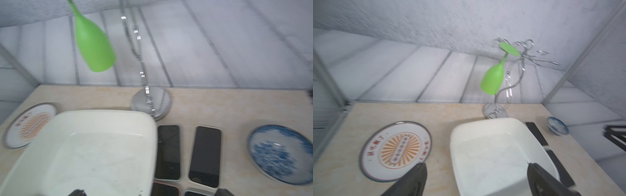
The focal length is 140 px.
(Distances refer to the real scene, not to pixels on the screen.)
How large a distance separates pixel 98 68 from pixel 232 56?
14.83 inches

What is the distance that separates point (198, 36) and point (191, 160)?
0.314 meters

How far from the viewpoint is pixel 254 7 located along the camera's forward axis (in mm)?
349

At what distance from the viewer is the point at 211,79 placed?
1.582ft

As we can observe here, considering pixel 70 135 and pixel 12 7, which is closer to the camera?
pixel 70 135

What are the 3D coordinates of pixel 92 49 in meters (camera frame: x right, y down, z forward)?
(-0.141, -0.097, 0.307)

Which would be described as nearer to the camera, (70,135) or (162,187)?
(162,187)

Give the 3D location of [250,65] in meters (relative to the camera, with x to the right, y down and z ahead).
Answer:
(0.274, -0.086, 0.427)

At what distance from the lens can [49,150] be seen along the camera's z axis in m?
0.381

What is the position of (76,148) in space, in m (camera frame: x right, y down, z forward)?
(-0.245, 0.145, 0.403)

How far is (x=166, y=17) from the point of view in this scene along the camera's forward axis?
0.396 m

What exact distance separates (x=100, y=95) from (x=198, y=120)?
0.381 m

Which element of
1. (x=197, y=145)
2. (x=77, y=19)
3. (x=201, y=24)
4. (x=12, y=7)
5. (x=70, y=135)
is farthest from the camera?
(x=12, y=7)

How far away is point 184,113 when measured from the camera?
427 millimetres

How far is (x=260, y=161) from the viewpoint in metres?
0.299

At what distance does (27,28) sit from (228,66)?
737 millimetres

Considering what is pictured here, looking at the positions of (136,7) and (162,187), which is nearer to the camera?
(162,187)

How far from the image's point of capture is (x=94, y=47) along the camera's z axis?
30.6 cm

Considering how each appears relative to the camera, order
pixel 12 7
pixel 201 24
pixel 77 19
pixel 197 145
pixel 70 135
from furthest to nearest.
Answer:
pixel 12 7, pixel 70 135, pixel 201 24, pixel 197 145, pixel 77 19

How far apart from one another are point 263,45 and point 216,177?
34.1 centimetres

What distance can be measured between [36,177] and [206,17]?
596 millimetres

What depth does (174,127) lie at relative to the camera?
1.279 ft

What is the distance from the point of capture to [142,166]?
33.6 cm
